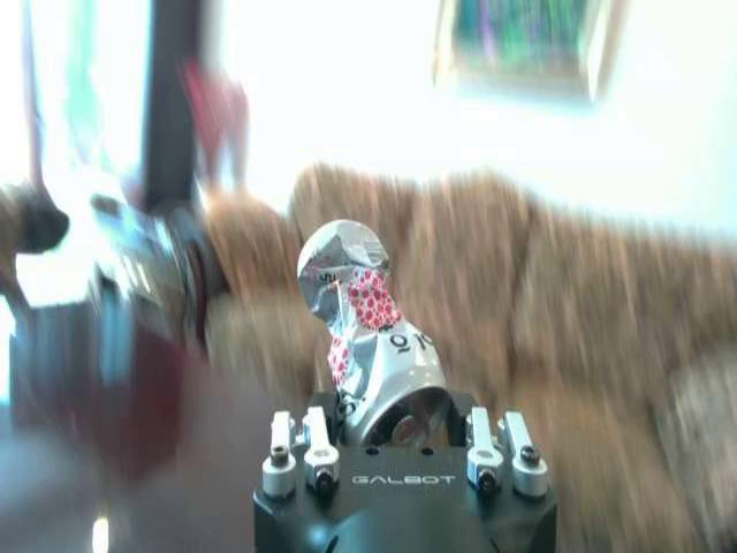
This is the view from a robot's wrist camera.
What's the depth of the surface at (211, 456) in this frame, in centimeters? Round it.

54 cm

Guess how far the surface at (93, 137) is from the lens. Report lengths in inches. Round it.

88 in

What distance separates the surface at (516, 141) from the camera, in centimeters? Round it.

143 cm

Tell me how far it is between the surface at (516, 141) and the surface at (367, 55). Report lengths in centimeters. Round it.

74 cm

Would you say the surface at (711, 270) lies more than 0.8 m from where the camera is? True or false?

True

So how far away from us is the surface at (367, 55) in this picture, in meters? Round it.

1.71 m

